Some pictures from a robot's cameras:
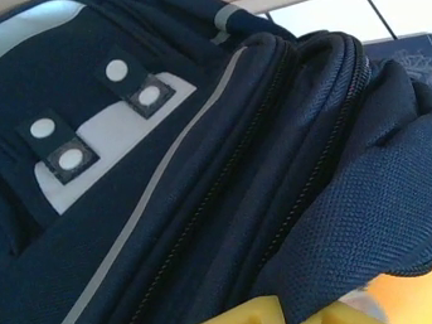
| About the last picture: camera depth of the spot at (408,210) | 0.090 m. |
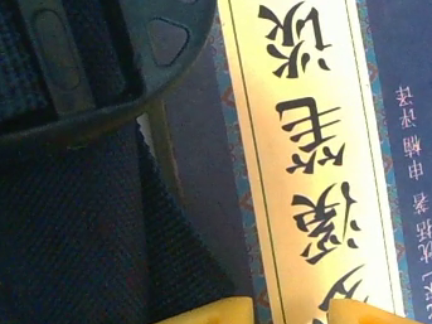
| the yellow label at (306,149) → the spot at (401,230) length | 0.031 m. |
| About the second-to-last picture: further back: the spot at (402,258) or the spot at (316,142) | The spot at (316,142). |
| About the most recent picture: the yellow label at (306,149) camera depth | 0.099 m. |
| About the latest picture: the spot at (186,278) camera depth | 0.087 m. |
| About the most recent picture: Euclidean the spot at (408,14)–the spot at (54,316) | 0.091 m. |
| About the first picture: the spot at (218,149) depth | 0.126 m. |
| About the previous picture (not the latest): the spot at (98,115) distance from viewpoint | 0.363 m. |
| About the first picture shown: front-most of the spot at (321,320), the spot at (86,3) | The spot at (321,320). |
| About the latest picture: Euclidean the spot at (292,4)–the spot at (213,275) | 0.053 m. |
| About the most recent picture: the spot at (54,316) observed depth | 0.077 m. |
